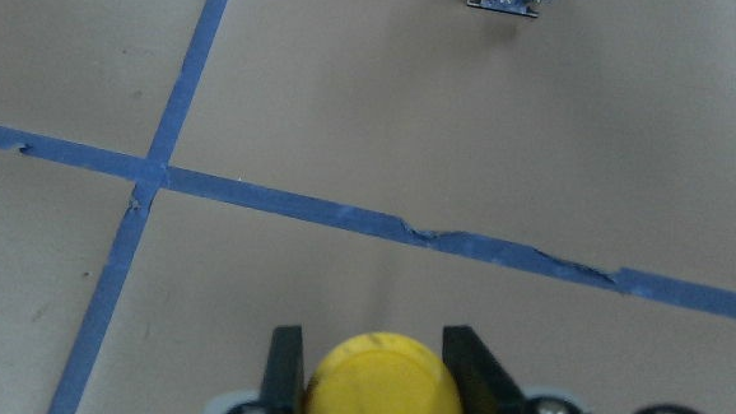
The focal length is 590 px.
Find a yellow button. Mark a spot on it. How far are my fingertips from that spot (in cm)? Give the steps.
Where the fingertips would meet: pixel (374, 362), depth: about 16.0 cm
Yellow button: pixel (381, 394), depth: about 13.4 cm
Ahead = object depth - fingertip depth = 13.4 - 16.0 = -2.6 cm
Right of the fingertips: about 0.0 cm
Down from the fingertips: about -0.2 cm
Distance = sqrt(ahead^2 + right^2 + down^2) = sqrt((-2.6)^2 + 0.0^2 + (-0.2)^2) = 2.6 cm
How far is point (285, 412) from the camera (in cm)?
11.7
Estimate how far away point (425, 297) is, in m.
0.22
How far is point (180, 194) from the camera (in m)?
0.24
